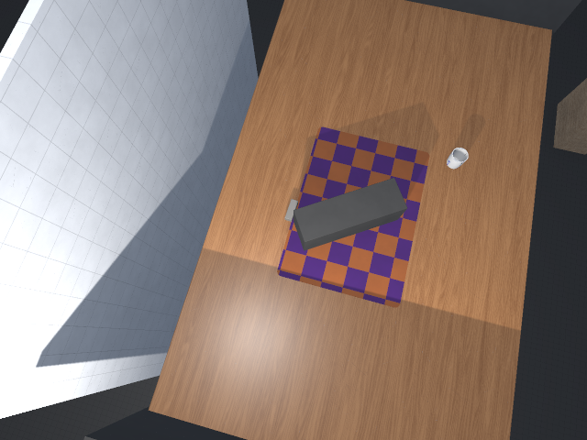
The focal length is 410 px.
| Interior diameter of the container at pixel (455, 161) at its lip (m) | 0.038 |
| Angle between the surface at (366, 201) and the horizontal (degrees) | 0 |
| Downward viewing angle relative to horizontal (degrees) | 74 |
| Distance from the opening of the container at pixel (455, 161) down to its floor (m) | 0.047 |
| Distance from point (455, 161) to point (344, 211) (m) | 0.338 |
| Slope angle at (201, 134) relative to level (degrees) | 90 |
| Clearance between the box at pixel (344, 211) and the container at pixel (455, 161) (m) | 0.183 |
